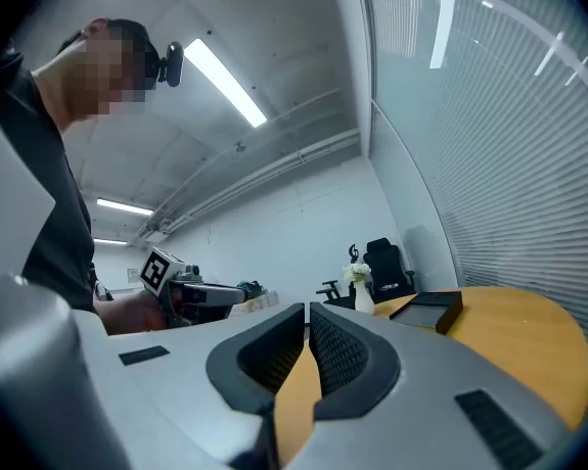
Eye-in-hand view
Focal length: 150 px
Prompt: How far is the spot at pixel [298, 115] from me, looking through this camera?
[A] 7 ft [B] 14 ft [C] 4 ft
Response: A

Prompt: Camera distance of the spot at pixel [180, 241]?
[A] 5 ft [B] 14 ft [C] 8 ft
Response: B

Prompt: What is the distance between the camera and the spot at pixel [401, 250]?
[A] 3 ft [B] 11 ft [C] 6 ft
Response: C

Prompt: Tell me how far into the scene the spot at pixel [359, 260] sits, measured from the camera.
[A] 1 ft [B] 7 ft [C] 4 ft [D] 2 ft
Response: B

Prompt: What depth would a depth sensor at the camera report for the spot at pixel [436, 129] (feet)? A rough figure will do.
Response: 2 ft

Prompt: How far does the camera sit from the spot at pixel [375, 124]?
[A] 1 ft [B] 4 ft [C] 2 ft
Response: B

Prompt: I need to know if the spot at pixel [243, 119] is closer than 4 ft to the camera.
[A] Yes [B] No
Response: B

